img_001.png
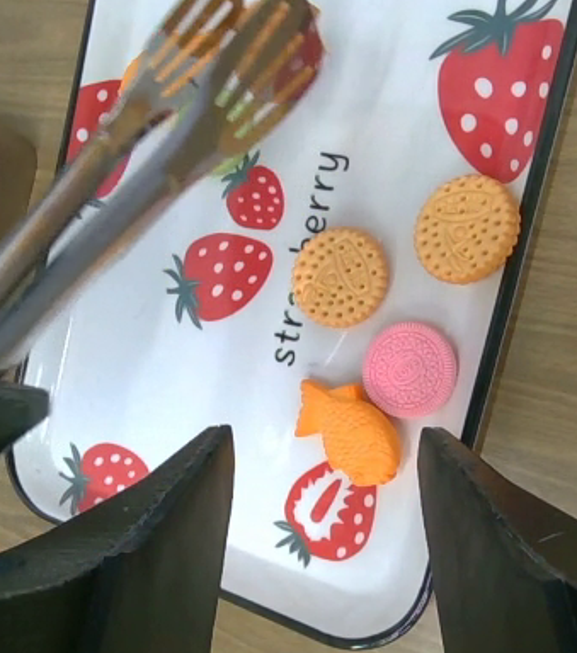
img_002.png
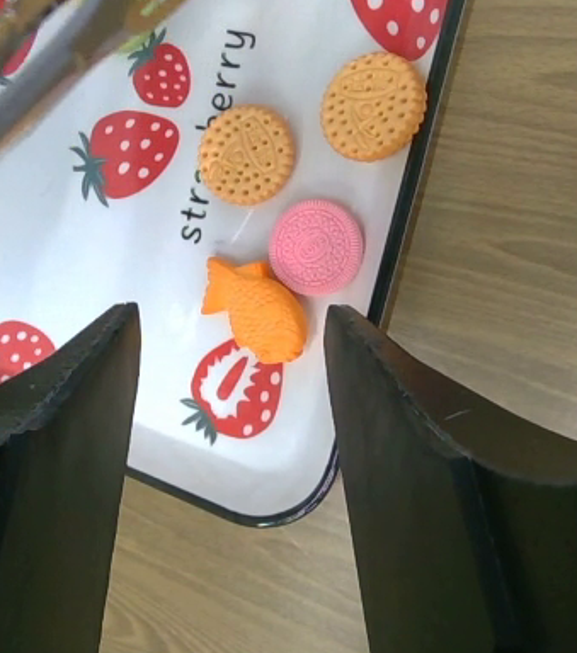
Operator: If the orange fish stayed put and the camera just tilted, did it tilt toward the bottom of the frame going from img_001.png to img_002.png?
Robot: Yes.
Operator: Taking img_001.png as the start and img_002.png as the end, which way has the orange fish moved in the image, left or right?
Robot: Left.
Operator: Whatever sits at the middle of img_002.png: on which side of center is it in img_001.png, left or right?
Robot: Right.
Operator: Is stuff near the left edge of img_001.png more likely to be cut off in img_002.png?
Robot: Yes.
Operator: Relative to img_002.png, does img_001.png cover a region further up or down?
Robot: Up.
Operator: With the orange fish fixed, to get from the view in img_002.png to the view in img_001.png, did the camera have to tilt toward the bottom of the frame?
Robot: No.
